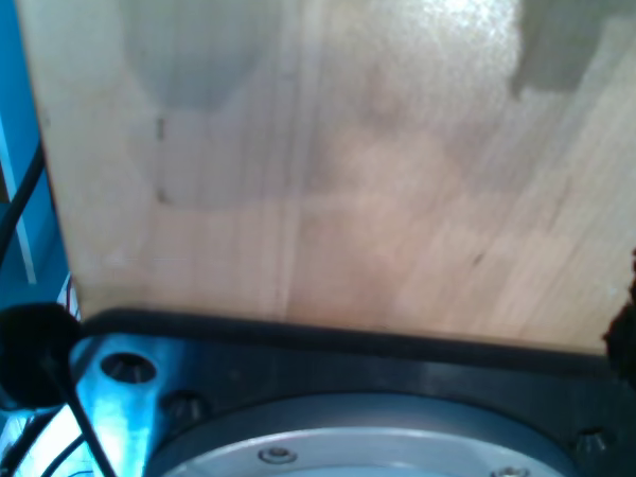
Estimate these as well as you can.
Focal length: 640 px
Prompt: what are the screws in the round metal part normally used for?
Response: Screws like these are normally used to fasten parts together.

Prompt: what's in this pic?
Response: A pale wooden surface with a dark plate and a round silver metal part with screws along the bottom of the frame.

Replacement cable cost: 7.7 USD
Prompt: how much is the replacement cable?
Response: The replacement cable costs 7.7 USD.

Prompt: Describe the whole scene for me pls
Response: A light wood board with soft shadows and a few small dark marks fills most of the view. Below it is a dark plate holding a round silver metal part with screws. Black cables and a bright blue area show at the left edge.

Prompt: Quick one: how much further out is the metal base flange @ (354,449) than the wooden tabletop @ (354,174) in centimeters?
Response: 3.0cm behind.

